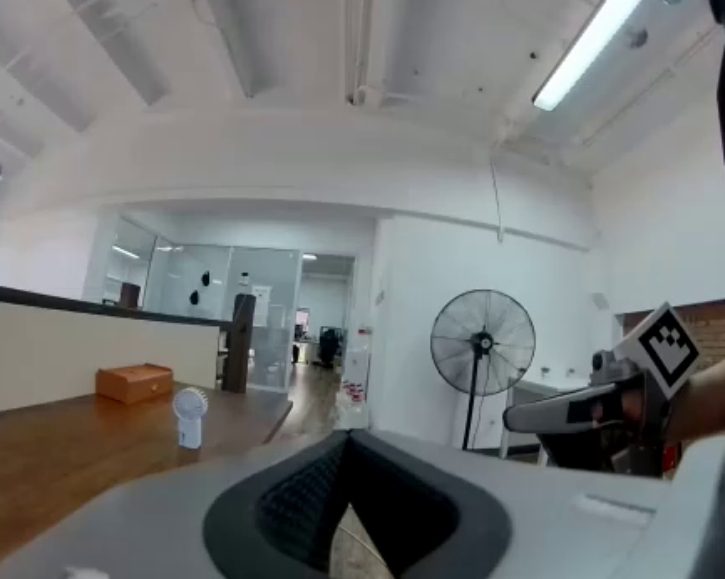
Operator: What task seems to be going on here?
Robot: No clear task can be made out, as the gripper isn't holding anything and is just facing the room near a desk.
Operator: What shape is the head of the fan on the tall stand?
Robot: The head of the standing fan is round.
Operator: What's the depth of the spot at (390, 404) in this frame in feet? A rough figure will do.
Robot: About 7 ft
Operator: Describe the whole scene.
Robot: This is a wide-angle view of a bright office-like room with white walls, a white beamed ceiling and a strip light. A wooden desk on the left holds a few small items, and a large black fan stands on the floor near the far wall. A doorway beside glass panels leads to another room, and on the right is a dark device carrying a black-and-white square marker, with part of an arm beside it.
